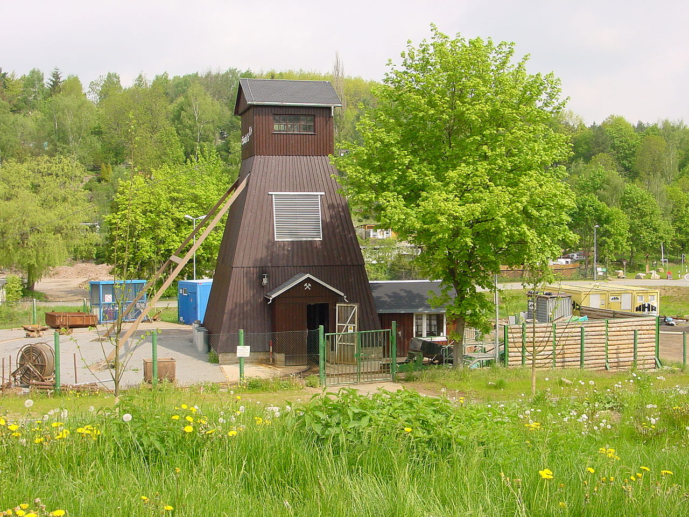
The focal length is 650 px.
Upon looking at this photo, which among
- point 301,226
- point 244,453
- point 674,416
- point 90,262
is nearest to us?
point 244,453

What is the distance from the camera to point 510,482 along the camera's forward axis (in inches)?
240

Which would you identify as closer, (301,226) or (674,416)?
(674,416)

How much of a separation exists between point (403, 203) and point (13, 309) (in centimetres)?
2803

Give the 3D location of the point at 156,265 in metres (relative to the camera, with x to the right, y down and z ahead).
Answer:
(-13.39, 0.48, 46.50)

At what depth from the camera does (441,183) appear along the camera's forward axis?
1900 centimetres

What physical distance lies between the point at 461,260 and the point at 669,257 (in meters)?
65.8

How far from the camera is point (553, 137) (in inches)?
825

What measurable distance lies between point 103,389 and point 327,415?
1091cm

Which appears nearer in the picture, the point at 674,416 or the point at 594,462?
the point at 594,462

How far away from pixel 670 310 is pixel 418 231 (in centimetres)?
3666

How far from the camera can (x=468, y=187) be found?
61.9ft

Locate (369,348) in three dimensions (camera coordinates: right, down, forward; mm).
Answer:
(819, 2949, 21312)

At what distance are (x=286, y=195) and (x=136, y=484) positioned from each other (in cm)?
1873

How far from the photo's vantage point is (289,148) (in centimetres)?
2495

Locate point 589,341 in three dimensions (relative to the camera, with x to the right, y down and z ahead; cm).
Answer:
(832, 280, 2211)

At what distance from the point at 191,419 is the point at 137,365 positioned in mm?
15833

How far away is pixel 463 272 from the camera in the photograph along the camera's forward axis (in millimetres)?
20688

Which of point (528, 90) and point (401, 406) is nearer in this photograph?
point (401, 406)

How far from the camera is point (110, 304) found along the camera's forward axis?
33.8 m

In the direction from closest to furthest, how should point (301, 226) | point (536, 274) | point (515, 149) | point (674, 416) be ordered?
point (674, 416)
point (536, 274)
point (515, 149)
point (301, 226)

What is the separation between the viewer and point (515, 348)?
21125 millimetres

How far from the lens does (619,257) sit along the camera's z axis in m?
75.8
